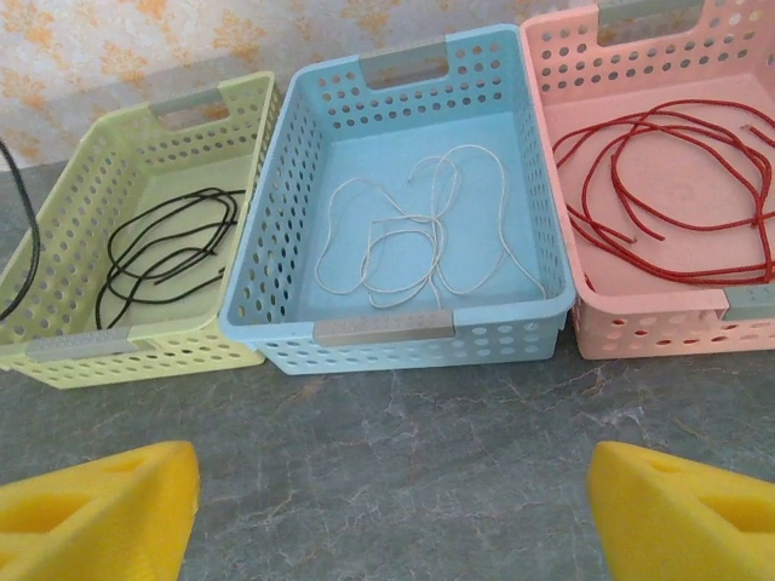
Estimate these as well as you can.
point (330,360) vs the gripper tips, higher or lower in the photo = Higher.
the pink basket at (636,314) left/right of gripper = Right.
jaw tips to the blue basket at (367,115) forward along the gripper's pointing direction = 43cm.
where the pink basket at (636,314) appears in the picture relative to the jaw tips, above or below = Above.
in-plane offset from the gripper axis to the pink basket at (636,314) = 12cm right, then 4cm down.
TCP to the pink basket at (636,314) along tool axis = 13cm.
